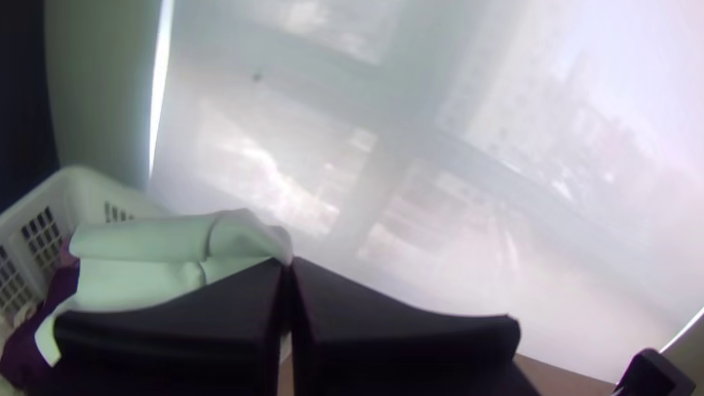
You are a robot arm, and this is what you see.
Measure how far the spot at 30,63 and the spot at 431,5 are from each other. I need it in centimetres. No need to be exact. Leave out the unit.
116
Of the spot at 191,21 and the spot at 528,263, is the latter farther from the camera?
yes
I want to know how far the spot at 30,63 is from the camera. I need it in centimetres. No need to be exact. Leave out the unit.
63
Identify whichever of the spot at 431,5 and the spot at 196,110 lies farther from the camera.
spot at 196,110
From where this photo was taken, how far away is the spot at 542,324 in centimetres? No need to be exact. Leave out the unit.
82
